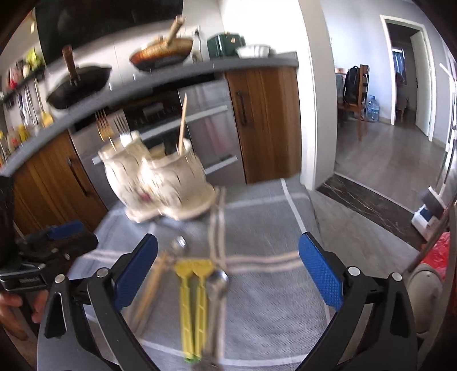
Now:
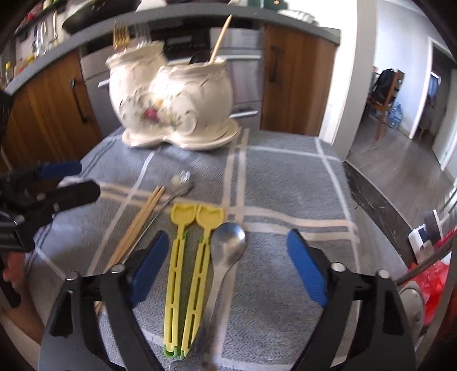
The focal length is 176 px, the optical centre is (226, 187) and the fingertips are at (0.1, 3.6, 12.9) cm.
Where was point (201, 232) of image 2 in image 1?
[198, 280]
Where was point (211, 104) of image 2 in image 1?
[187, 184]
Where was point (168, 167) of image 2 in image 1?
[168, 234]
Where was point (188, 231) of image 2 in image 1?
[190, 280]
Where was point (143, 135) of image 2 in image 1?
[142, 212]
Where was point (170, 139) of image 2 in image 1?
[164, 212]
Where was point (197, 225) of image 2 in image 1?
[195, 275]
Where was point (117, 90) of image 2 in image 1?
[114, 180]
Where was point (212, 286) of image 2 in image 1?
[211, 313]
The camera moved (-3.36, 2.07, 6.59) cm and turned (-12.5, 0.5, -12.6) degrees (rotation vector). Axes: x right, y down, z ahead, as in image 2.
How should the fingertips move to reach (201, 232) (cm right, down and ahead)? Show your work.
In image 1: (198, 280)
Lens distortion: too large to triangulate
Estimated depth ≈ 15.0 cm
Right of the camera ≈ -2.1 cm
Down from the camera ≈ 4.0 cm
From the fingertips = (right, down, depth) - fingertips = (-2.1, 4.0, 15.0) - (0.1, 3.6, 12.9) = (-2.2, 0.4, 2.1) cm
Between the fingers? no
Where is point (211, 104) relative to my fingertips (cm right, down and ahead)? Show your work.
In image 1: (187, 184)
Lens distortion: too large to triangulate
Estimated depth ≈ 17.6 cm
Right of the camera ≈ -1.6 cm
Down from the camera ≈ -9.0 cm
From the fingertips = (right, down, depth) - fingertips = (-1.6, -9.0, 17.6) - (0.1, 3.6, 12.9) = (-1.7, -12.6, 4.7) cm
Between the fingers? no
